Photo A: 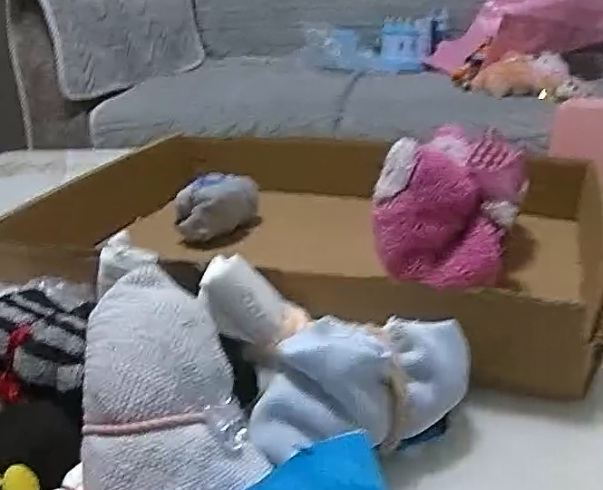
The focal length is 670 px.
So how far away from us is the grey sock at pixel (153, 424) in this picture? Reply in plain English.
The depth is 0.173 meters.
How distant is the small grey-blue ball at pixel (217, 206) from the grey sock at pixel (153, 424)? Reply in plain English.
About 0.241 meters apart.
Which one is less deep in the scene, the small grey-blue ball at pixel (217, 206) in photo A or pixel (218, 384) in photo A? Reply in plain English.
That would be pixel (218, 384) in photo A.
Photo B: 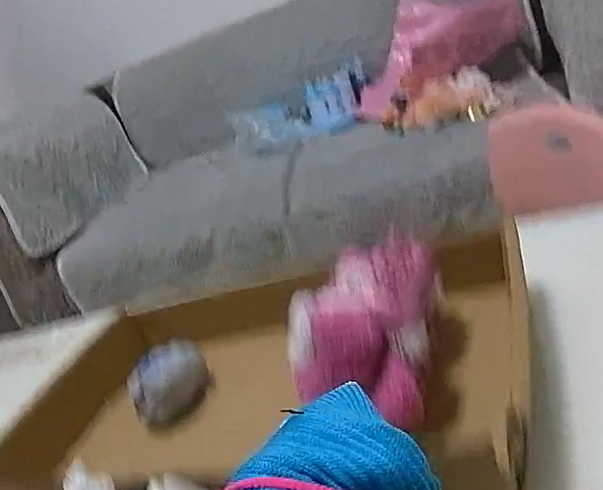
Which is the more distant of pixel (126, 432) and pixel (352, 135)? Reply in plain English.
That would be pixel (352, 135).
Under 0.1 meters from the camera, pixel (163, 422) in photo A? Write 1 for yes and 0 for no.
0
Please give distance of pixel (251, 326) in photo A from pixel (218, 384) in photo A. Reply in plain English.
My estimate is 0.052 meters.
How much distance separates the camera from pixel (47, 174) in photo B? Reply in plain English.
About 1.544 meters.
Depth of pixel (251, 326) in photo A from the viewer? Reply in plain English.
0.240 meters.
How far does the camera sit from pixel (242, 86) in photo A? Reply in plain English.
The depth is 1.476 meters.
